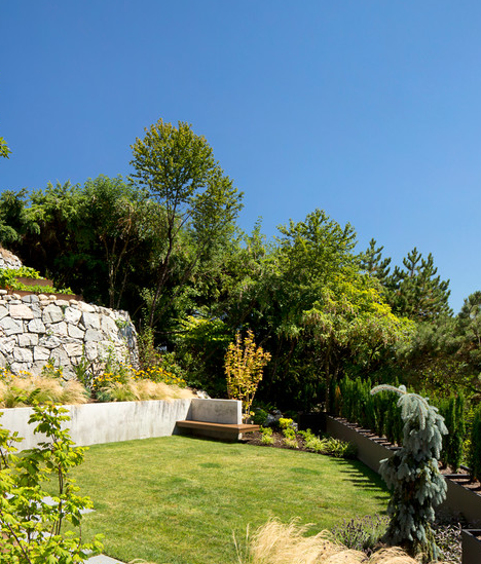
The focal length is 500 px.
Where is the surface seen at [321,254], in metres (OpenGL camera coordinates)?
(2.03, 0.63, -13.57)

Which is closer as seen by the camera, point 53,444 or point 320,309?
point 53,444

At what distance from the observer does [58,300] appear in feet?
36.1

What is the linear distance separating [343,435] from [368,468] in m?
2.15

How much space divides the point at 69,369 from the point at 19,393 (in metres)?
9.42

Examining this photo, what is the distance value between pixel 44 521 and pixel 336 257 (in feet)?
40.6

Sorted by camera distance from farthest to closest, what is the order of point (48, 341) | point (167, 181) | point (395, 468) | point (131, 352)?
point (167, 181), point (131, 352), point (48, 341), point (395, 468)

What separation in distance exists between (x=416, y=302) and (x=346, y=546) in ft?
52.0

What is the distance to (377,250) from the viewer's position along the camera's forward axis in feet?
73.7

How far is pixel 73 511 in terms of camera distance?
178 centimetres

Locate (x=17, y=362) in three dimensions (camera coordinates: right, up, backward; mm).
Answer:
(-4655, -1665, -9903)

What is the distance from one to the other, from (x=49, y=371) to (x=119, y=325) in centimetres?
311

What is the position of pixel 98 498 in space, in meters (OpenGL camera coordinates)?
(-1.51, -2.31, -4.93)

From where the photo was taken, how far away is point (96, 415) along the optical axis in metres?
8.32

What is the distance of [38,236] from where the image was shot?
17.0 meters

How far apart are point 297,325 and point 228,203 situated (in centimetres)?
485

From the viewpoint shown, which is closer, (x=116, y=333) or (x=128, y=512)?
(x=128, y=512)

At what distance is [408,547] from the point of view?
3524 millimetres

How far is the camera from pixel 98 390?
940cm

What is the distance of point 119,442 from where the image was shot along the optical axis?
8.63 meters

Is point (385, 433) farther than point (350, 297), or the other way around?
point (350, 297)

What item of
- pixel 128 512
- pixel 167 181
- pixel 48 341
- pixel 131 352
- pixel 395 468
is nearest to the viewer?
pixel 395 468

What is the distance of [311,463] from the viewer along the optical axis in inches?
308
